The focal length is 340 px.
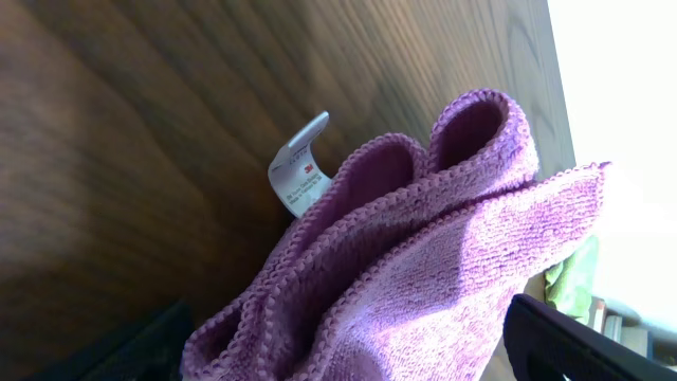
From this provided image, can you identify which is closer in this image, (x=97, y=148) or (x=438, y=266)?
(x=97, y=148)

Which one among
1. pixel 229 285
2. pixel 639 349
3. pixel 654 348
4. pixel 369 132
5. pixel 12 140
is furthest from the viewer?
pixel 654 348

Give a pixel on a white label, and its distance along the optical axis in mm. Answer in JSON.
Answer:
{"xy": [299, 167], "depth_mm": 125}

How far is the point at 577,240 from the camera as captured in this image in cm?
11.8

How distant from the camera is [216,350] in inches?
3.38

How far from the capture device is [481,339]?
0.168 metres

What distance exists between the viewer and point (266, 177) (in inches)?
4.52

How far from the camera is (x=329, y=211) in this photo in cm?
10.3

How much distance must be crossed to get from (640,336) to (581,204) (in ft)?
4.277

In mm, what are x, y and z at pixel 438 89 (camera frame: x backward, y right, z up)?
(-194, 55, 58)

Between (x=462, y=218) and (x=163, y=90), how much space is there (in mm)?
90

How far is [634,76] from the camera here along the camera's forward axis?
0.394m

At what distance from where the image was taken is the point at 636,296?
0.895m

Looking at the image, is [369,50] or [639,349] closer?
[369,50]

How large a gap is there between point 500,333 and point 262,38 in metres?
0.175

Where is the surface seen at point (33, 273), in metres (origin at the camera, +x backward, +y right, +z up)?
(-0.073, -0.066, -0.018)

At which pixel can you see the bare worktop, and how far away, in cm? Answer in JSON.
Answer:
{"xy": [126, 126], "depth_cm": 8.4}

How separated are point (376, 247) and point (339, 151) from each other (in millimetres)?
55

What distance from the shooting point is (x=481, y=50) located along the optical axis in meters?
0.234
